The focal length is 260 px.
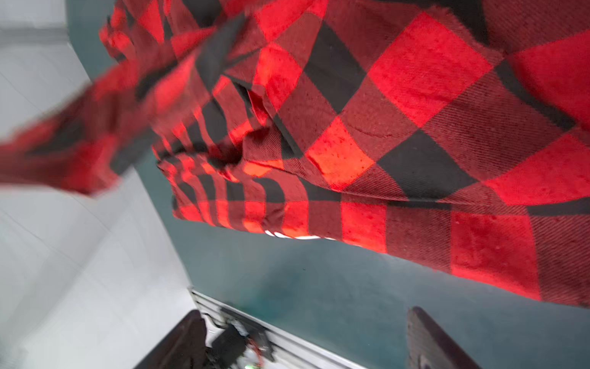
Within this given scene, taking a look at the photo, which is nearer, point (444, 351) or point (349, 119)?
point (444, 351)

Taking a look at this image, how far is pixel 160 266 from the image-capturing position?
75.3 centimetres

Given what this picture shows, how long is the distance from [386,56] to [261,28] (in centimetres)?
7.9

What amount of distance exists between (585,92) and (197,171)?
35.7 cm

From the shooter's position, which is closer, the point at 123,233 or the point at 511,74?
the point at 511,74

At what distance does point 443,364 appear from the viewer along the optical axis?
76 millimetres

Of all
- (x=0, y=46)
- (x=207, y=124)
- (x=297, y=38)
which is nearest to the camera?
(x=297, y=38)

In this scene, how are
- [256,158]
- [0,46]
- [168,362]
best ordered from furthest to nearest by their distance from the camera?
[0,46] → [256,158] → [168,362]

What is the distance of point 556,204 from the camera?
11.3cm

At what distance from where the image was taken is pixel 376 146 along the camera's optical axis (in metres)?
0.15

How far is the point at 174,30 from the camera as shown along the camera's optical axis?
247 mm

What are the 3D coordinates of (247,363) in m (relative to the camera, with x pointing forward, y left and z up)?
(0.548, 0.099, -0.350)

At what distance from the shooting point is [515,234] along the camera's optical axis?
0.13 m

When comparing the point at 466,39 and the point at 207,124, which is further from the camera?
the point at 207,124

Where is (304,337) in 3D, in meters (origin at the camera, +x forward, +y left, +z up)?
(0.367, -0.013, -0.201)

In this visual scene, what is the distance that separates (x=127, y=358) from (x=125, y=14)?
2.538 ft

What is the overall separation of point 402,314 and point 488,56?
0.19 meters

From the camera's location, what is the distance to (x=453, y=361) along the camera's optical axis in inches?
2.87

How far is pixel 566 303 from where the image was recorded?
116 millimetres

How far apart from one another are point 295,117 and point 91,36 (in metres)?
0.60

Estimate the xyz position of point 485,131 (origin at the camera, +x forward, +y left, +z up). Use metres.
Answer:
(0.116, -0.087, 0.023)

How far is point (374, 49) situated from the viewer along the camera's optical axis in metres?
0.13

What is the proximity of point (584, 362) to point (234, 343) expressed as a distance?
0.50 m
